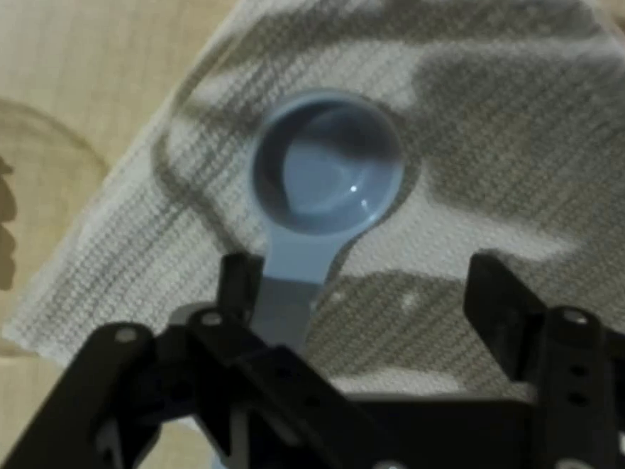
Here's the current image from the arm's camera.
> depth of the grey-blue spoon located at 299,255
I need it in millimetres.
It's about 145 mm away.
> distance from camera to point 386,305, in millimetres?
Maybe 175 mm.
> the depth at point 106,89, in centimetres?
14.5 cm.
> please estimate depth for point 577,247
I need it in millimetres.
Looks like 177 mm.
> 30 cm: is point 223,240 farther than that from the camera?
no
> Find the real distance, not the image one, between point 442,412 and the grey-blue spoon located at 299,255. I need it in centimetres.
Close to 6.2 cm.
